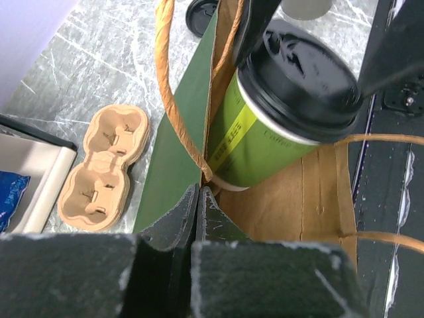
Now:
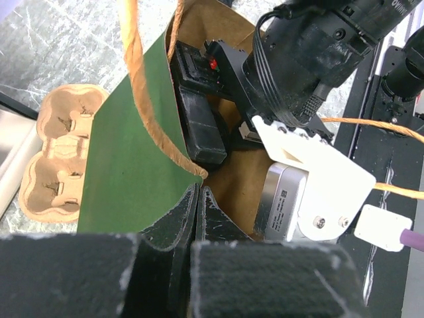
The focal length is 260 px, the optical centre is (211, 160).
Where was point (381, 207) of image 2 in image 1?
[403, 194]
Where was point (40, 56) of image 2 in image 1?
[63, 90]
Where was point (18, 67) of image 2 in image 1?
[47, 102]
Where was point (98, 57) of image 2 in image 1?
[111, 83]
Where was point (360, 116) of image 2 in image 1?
[372, 102]
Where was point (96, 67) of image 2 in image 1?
[109, 91]
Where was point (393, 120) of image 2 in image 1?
[409, 100]
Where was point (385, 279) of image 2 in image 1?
[414, 272]
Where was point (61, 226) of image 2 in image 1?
hidden
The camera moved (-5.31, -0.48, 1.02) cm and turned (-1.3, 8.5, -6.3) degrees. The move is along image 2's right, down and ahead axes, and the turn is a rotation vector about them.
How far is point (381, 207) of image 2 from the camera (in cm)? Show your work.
Match in image 1: (403, 194)
Lens distortion: small
Without the rotation = (403, 194) rotated by (1.3, -8.5, 6.3) degrees = (345, 202)
Parallax in x = 345 - 381 = -36 px
Pixels from centre = 345 - 211 = 134 px
Depth = (focal length * move right - pixels from centre * move ahead) / parallax = (260 * (-5.31) - 134 * 1.02) / (-36) = (-1380.6 - 136.68) / (-36) = -1517.28 / (-36) = 42.1 cm
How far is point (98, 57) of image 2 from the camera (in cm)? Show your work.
Match in image 1: (111, 83)
Lens distortion: small
Without the rotation = (111, 83) rotated by (1.3, -8.5, 6.3) degrees = (73, 57)
Parallax in x = 73 - 98 = -25 px
Pixels from centre = 73 - 211 = -138 px
Depth = (focal length * move right - pixels from centre * move ahead) / parallax = (260 * (-5.31) - (-138) * 1.02) / (-25) = (-1380.6 - (-140.76)) / (-25) = -1239.84 / (-25) = 49.6 cm
